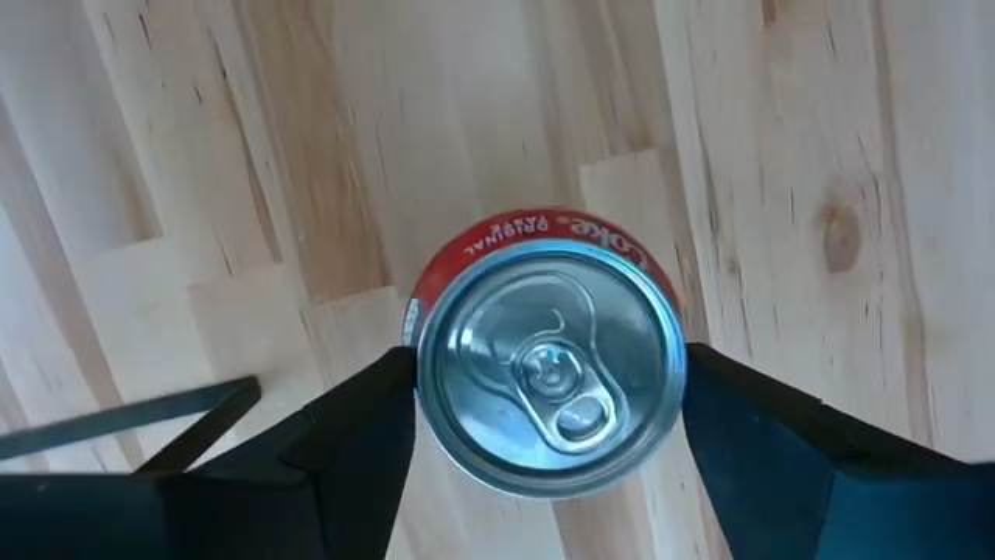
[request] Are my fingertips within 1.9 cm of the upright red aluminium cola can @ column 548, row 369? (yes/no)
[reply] yes
